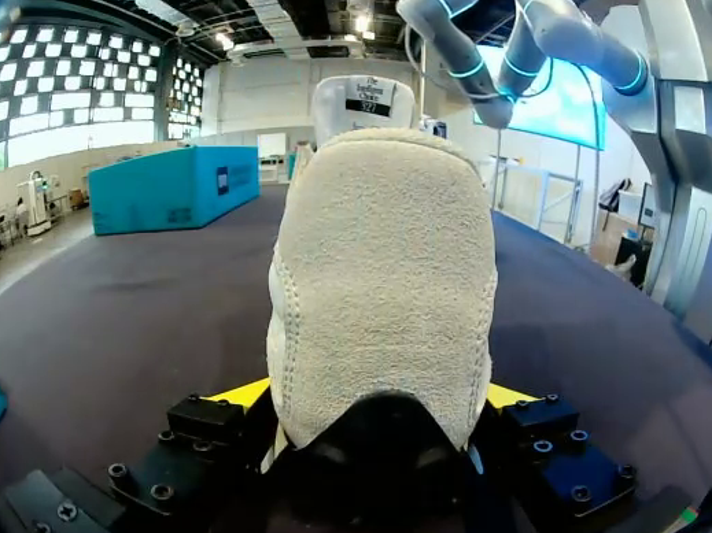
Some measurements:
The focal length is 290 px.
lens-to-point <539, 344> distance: 17.4 cm
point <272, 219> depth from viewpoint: 49.7 cm
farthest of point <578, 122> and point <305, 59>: point <305, 59>
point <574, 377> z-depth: 13.8 cm
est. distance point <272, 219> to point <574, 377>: 48.6 cm
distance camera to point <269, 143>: 683.4 cm
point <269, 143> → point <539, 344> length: 779.4 cm
